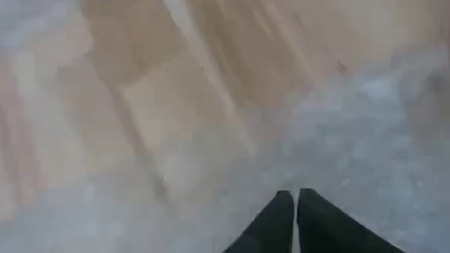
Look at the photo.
Q1. Must the jaws be moved left so they line up with the bubble wrap @ x=362, y=154? True or false?
A1. false

Q2. I need the approach-axis distance from the fingertips to the bubble wrap @ x=362, y=154.
A2. 4.2 centimeters

